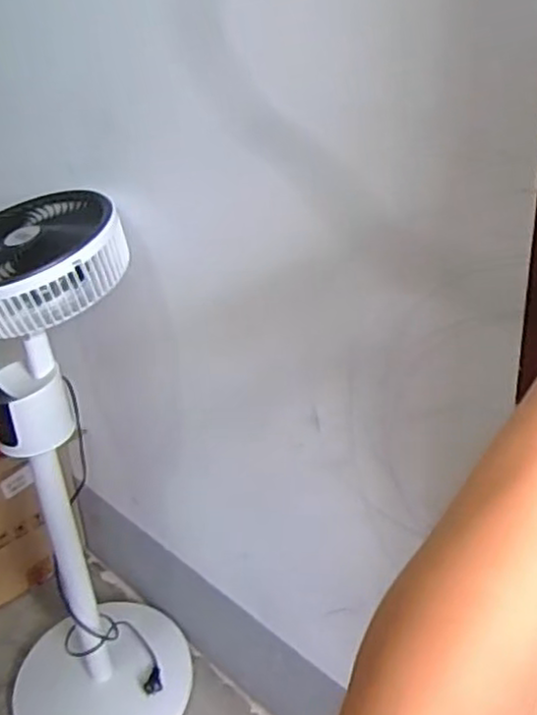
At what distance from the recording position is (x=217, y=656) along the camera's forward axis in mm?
1241

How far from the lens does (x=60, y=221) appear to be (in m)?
0.863

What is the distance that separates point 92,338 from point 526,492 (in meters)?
0.902

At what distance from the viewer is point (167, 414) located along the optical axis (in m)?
1.041

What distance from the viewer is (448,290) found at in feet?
1.950

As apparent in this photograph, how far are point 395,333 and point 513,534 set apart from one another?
0.378m

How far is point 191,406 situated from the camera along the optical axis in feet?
3.265

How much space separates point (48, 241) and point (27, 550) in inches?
29.56

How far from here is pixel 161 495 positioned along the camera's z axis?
115.5 centimetres

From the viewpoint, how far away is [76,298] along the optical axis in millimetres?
815

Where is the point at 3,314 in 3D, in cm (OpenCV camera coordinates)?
(-32.0, -5.3, 81.1)

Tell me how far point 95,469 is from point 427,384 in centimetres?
73.5

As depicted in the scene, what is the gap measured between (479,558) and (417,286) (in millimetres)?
357

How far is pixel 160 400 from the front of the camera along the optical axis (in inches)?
41.10

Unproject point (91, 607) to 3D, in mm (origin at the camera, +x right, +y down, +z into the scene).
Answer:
(-285, 394, 1118)

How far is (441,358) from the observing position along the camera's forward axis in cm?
63.0

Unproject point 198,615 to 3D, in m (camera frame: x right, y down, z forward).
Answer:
(-0.128, 0.444, 1.237)

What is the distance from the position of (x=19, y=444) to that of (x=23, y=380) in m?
0.099
